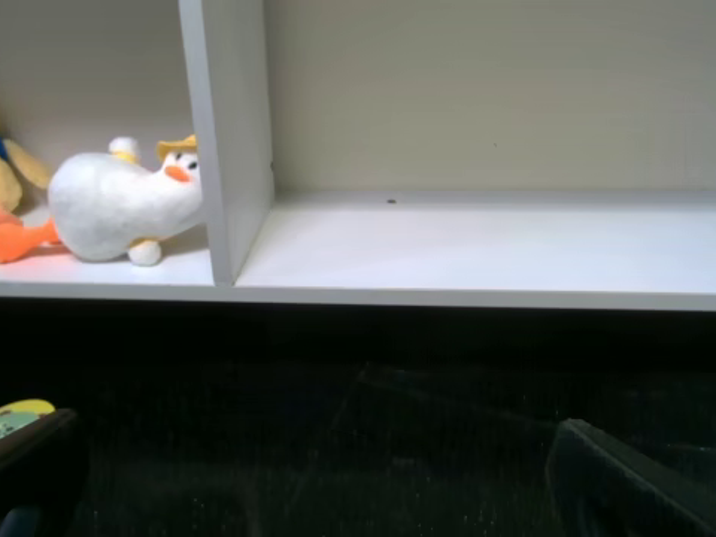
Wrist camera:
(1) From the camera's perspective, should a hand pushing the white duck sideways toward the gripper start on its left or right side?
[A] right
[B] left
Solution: B
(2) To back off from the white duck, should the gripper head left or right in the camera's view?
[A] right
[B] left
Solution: A
